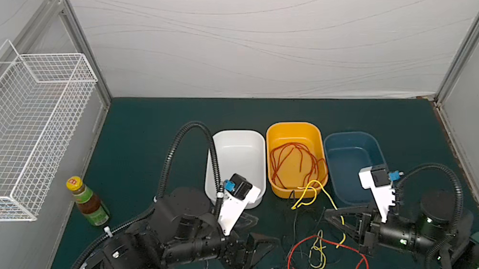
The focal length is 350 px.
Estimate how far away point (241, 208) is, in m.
0.563
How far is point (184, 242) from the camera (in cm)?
49.9
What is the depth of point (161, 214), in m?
0.475
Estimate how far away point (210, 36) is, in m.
1.077
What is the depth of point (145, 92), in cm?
124.0
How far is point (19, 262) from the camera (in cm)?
80.5
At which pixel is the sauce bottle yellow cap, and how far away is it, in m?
(87, 204), 0.840 m
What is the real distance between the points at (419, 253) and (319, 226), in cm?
38.9
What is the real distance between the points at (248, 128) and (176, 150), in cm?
61.0
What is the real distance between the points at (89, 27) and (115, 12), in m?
0.104
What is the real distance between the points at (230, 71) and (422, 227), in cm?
80.0
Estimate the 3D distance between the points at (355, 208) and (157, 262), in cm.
34.8
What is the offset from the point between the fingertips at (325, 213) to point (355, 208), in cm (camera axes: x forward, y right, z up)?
-2.6, 4.8, 1.6
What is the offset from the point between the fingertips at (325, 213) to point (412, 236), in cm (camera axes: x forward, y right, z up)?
-8.5, 12.7, -1.7
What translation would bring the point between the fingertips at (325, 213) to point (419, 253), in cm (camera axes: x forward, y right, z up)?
-9.0, 13.6, -4.3
